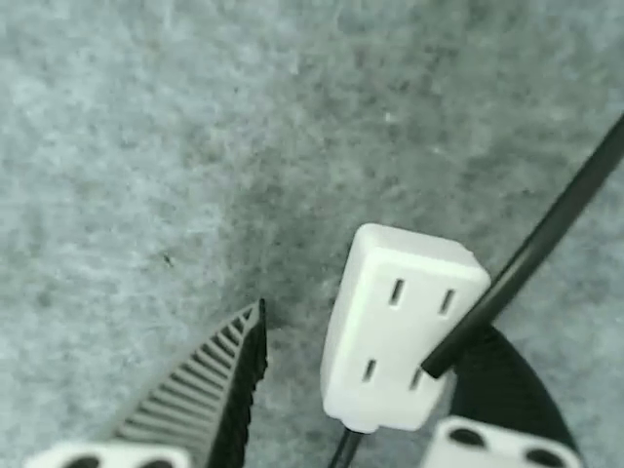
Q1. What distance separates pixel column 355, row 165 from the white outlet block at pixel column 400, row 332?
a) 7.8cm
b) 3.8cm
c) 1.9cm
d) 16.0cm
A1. b)

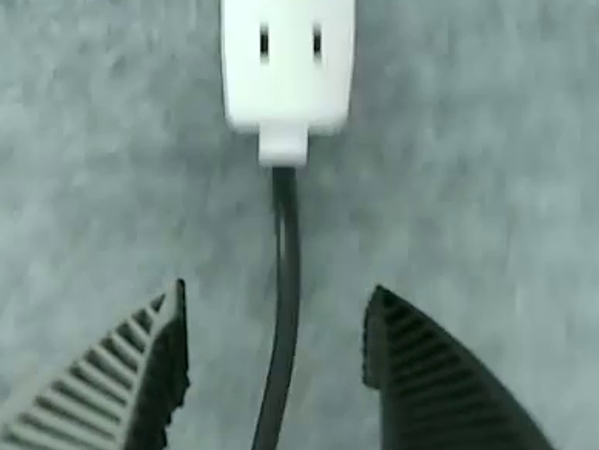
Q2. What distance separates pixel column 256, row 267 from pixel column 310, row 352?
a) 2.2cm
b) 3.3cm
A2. a)

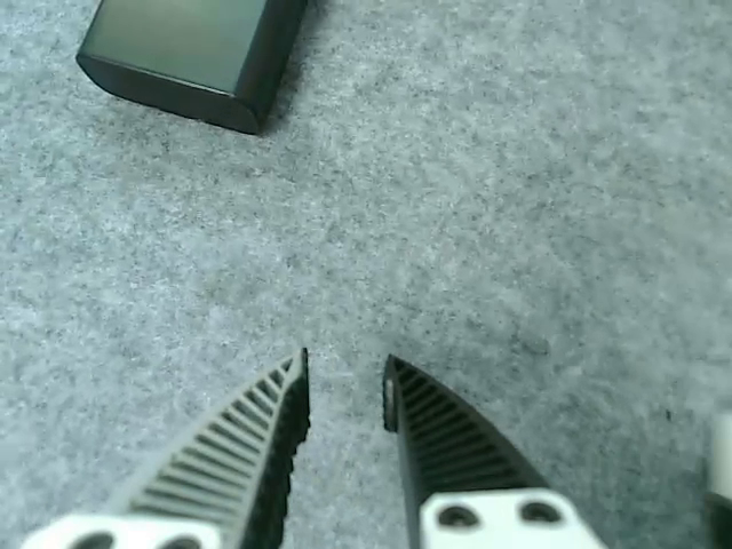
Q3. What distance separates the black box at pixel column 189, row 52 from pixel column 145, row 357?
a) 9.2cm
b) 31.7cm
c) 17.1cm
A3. a)

